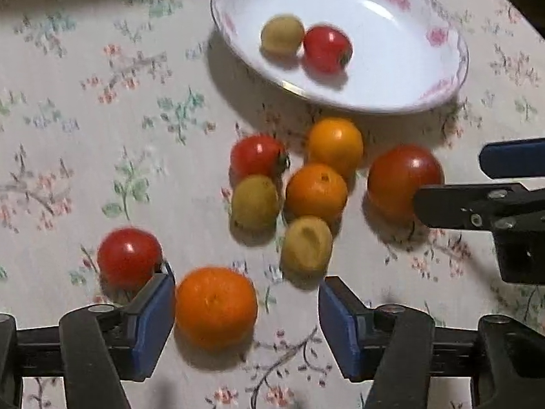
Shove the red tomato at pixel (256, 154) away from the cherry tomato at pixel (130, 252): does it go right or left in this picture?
Right
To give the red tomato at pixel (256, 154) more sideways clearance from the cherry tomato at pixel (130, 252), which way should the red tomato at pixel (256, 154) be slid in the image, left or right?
Right
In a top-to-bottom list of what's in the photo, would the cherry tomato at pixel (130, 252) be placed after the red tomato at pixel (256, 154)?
Yes
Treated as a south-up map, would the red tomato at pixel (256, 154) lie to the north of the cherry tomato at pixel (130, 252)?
No
